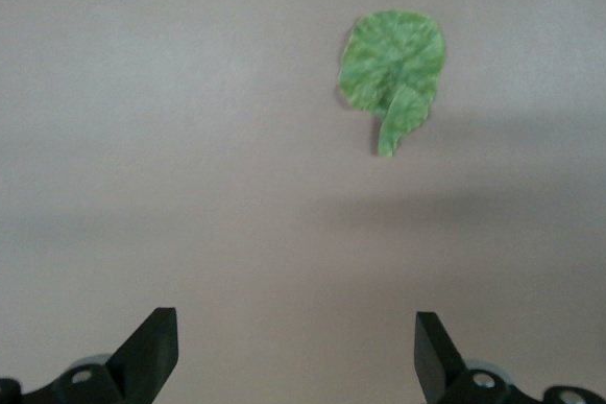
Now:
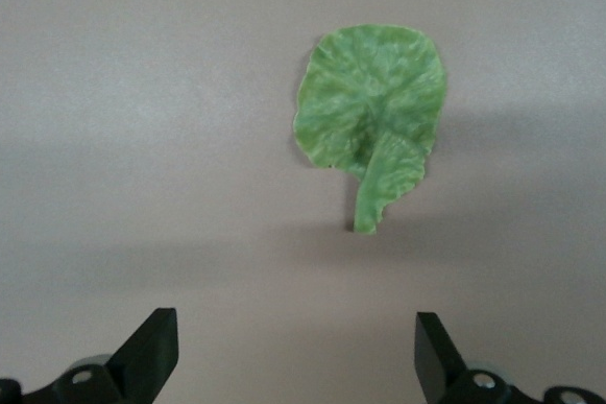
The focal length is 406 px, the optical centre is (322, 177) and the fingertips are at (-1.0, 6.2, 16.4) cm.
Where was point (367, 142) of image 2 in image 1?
[388, 92]
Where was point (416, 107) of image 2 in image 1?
[423, 68]
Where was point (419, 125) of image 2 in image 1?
[425, 82]
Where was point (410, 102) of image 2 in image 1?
[419, 65]
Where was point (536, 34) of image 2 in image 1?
[510, 20]
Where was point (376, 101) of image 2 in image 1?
[395, 64]
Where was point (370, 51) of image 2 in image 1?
[393, 29]
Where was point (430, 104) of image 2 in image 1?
[433, 67]
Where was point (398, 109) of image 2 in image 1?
[411, 69]
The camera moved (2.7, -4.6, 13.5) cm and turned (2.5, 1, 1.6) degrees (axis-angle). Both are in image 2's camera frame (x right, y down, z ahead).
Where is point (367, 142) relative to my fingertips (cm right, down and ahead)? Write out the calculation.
In image 1: (388, 92)
Lens distortion: small
Corrected for the turn = (388, 92) rotated by (-2.5, -1, -1.6) degrees = (378, 109)
Disparity in y = 109 - 142 = -33 px
Pixels from centre = 109 - 177 = -68 px
Depth = (focal length * move down - pixels from centre * move ahead) / disparity = (406 * (-4.6) - (-68) * 13.5) / (-33) = (-1867.6 - (-918)) / (-33) = -949.6 / (-33) = 28.8 cm
Right of the camera = (x - centre x) * depth / focal length = (367 - 322) * 28.8 / 406 = 3.2 cm
Down from the camera = (y - centre y) * depth / focal length = (142 - 177) * 28.8 / 406 = -2.5 cm
Offset = (right, down, depth) - fingertips = (3.2, -2.5, 28.8) - (-1.0, 6.2, 16.4) = (4.2, -8.7, 12.4) cm
Between the fingers? no
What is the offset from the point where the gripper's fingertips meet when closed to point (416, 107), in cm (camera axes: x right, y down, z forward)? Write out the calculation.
In image 1: (423, 68)
Lens distortion: small
Corrected for the turn = (423, 68) rotated by (-2.5, -1, -1.6) degrees = (412, 85)
Disparity in y = 85 - 107 = -22 px
Pixels from centre = 85 - 177 = -92 px
Depth = (focal length * move down - pixels from centre * move ahead) / disparity = (406 * (-4.6) - (-92) * 13.5) / (-22) = (-1867.6 - (-1242)) / (-22) = -625.6 / (-22) = 28.4 cm
Right of the camera = (x - centre x) * depth / focal length = (416 - 322) * 28.4 / 406 = 6.6 cm
Down from the camera = (y - centre y) * depth / focal length = (107 - 177) * 28.4 / 406 = -4.9 cm
Offset = (right, down, depth) - fingertips = (6.6, -4.9, 28.4) - (-1.0, 6.2, 16.4) = (7.6, -11.1, 12.0) cm
Between the fingers? no
